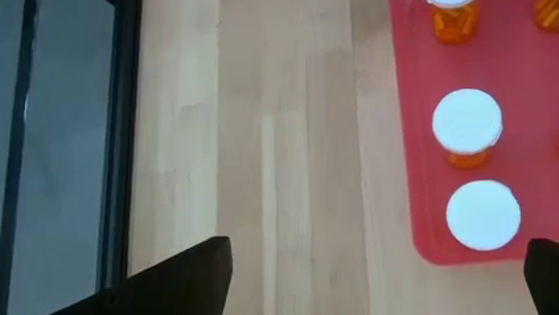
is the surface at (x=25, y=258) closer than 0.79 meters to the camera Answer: no
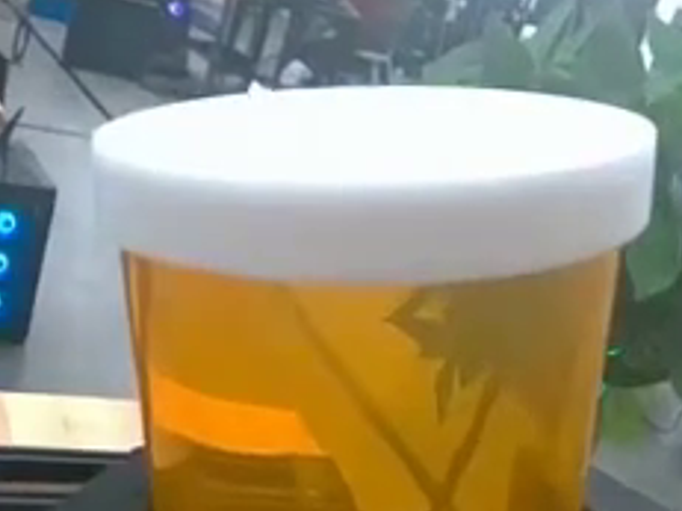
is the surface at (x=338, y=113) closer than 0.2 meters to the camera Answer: yes
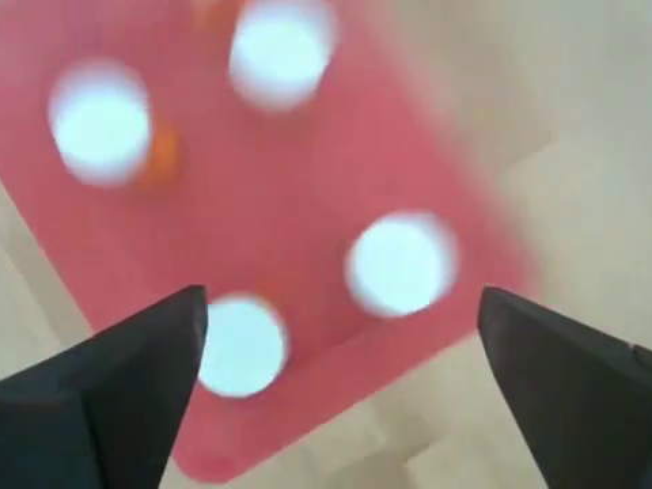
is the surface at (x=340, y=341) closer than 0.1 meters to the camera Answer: no
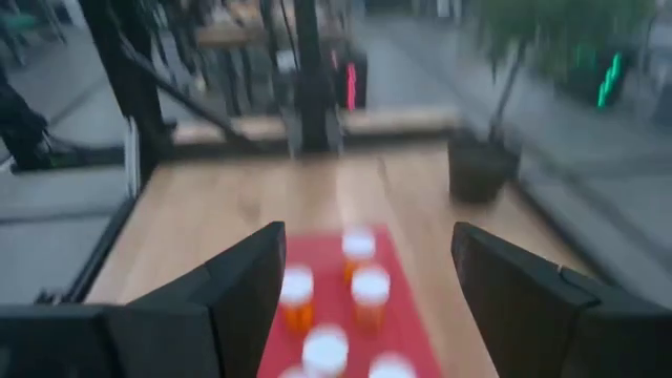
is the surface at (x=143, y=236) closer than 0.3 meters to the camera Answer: no
